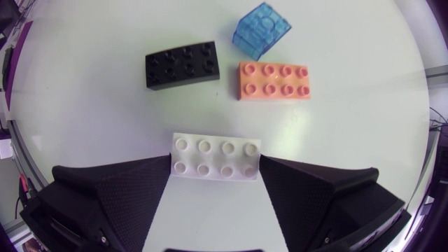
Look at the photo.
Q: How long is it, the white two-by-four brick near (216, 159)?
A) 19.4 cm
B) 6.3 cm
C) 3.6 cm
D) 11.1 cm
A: B)
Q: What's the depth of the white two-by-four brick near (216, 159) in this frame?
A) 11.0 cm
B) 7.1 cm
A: A)
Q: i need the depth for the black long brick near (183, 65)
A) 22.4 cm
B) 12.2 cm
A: B)
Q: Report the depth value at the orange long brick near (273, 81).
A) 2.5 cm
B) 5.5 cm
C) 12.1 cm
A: C)
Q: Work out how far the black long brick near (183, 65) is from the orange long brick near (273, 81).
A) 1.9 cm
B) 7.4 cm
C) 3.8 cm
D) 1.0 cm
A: B)
